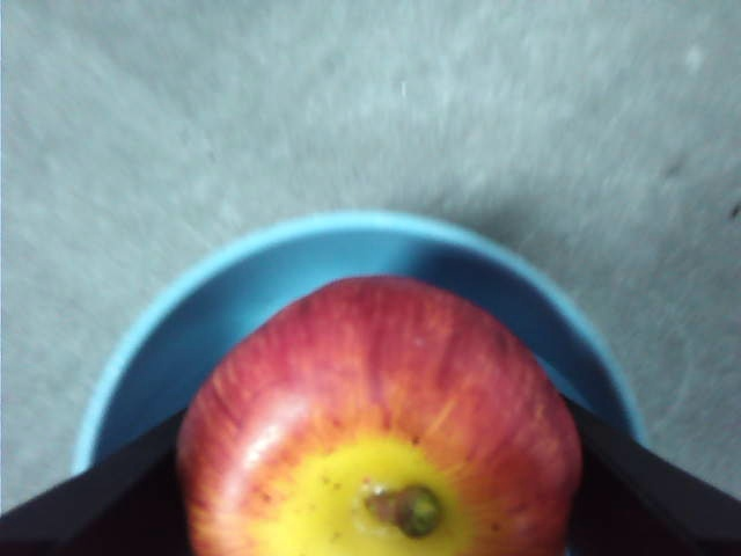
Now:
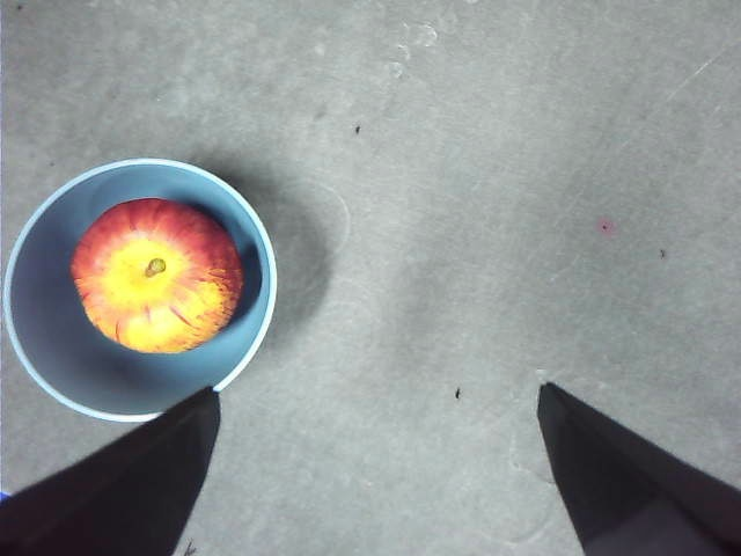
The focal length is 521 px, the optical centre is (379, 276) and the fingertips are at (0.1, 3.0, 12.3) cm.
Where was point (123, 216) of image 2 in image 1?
[344, 331]
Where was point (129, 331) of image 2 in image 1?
out of view
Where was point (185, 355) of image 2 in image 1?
out of view
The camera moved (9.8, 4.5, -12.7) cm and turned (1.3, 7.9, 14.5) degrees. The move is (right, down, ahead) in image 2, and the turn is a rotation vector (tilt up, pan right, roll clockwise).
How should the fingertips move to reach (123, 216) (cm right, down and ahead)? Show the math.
Same point in image 1: (344, 331)
Lens distortion: small
Without the rotation = (344, 331) rotated by (-1.3, -7.9, -14.5) degrees = (288, 360)
Parallax in x = 288 - 123 = 165 px
Pixels from centre = 288 - 379 = -91 px
Depth = (focal length · move right - pixels from centre · move ahead) / parallax = (521 · 9.8 - (-91) · (-12.7)) / 165 = (5105.8 - 1155.7) / 165 = 3950.1 / 165 = 23.9 cm
Right of the camera = (x - centre x) · depth / focal length = (123 - 379) · 23.9 / 521 = -11.7 cm
Down from the camera = (y - centre y) · depth / focal length = (216 - 276) · 23.9 / 521 = -2.8 cm
Offset = (right, down, depth) - fingertips = (-11.7, -2.8, 23.9) - (0.1, 3.0, 12.3) = (-11.8, -5.8, 11.6) cm
Between the fingers? no
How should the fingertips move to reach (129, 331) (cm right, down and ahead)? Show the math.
Same point in image 1: out of view, so can't triangulate
Depth by eye ≈ 22.7 cm
Right of the camera = (x - centre x) · depth / focal length = (129 - 379) · 22.7 / 521 = -10.9 cm
Down from the camera = (y - centre y) · depth / focal length = (331 - 276) · 22.7 / 521 = 2.4 cm
Offset = (right, down, depth) - fingertips = (-10.9, 2.4, 22.7) - (0.1, 3.0, 12.3) = (-11.0, -0.6, 10.4) cm
Between the fingers? no
